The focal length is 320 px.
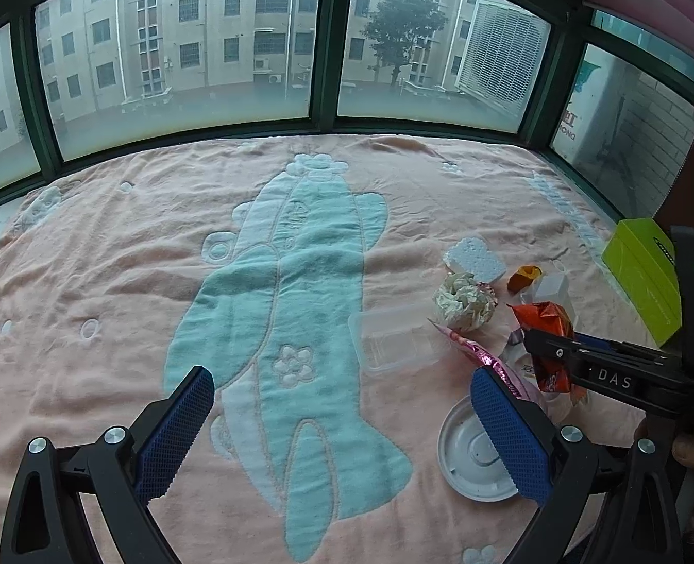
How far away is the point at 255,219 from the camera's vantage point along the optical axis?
0.385m

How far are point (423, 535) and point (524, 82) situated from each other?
37.91 inches

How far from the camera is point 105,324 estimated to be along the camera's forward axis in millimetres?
255

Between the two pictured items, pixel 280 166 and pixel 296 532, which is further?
pixel 280 166

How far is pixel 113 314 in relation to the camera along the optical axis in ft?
0.866

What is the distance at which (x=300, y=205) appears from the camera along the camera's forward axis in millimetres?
416

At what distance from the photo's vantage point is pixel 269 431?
22.1 cm

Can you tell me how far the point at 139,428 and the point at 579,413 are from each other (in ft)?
1.191

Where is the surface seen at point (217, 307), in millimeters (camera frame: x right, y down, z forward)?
(-127, 25, 292)

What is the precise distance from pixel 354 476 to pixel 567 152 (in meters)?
1.183

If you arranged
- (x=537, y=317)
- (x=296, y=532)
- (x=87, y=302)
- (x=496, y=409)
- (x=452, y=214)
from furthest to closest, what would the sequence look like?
(x=452, y=214), (x=87, y=302), (x=537, y=317), (x=296, y=532), (x=496, y=409)

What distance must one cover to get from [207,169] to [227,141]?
0.328 ft

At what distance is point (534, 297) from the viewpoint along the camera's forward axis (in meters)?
0.284

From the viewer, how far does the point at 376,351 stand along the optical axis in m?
0.281

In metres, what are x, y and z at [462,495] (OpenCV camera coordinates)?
(0.090, 0.164, 0.192)

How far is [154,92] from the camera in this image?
44.4 cm

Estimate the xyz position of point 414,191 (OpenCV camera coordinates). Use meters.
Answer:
(0.105, -0.140, 0.471)

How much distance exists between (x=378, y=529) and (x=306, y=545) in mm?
53

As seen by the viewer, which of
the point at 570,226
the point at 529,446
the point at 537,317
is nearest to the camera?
the point at 529,446

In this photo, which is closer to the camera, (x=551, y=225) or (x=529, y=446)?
(x=529, y=446)

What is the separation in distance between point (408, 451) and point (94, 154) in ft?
2.420

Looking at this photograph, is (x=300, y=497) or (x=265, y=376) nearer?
(x=300, y=497)

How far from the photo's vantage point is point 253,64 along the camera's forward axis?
0.474 metres
